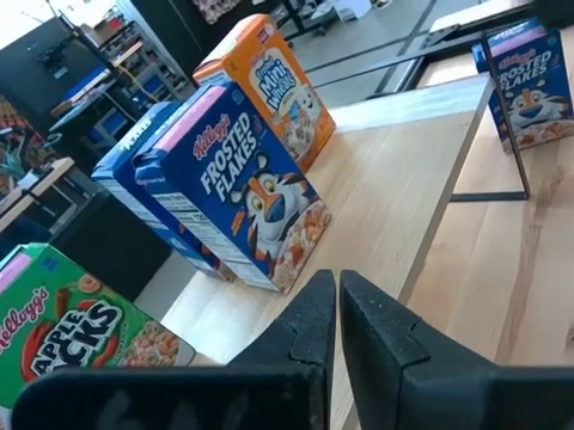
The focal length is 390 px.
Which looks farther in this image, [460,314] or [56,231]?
[56,231]

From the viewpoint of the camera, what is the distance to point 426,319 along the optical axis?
1.155 feet

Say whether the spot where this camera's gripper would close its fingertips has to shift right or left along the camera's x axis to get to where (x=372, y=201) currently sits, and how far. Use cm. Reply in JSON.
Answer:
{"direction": "right", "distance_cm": 4.7}

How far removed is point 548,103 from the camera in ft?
1.254

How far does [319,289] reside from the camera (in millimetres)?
90

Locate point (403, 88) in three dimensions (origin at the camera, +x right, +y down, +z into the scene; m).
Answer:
(0.198, -0.214, 0.650)

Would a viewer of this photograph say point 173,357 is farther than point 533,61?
No

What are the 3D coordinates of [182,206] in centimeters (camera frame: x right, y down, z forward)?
(-5.8, -0.5, 21.8)

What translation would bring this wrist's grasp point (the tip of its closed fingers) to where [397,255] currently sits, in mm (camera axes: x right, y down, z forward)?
(52, 4, 120)

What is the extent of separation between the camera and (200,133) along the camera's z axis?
0.691 feet

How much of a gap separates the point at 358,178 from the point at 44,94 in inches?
122.17

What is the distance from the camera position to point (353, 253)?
25.0cm

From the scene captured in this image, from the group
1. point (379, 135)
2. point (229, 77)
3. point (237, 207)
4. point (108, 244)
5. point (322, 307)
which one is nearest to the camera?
point (322, 307)

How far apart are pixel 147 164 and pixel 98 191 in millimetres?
2586

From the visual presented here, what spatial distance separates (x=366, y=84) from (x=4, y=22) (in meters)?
3.521

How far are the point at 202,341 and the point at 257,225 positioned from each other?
0.325 feet

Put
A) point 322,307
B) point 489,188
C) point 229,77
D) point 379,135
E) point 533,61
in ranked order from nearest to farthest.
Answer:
point 322,307 → point 229,77 → point 379,135 → point 533,61 → point 489,188

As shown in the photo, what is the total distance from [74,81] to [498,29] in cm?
300.5

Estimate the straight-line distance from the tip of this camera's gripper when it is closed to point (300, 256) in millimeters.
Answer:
156

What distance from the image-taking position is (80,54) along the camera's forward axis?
2858mm

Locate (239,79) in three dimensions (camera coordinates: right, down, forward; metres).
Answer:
(-0.037, -0.106, 0.304)

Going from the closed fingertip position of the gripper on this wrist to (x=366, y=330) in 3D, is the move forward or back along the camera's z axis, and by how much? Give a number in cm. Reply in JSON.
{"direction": "back", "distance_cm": 3.5}

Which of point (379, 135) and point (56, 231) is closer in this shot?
point (379, 135)

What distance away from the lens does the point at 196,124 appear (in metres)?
0.209

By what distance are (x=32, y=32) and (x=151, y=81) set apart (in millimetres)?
1681

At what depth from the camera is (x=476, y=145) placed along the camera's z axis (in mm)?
472

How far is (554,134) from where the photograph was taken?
40.2 centimetres
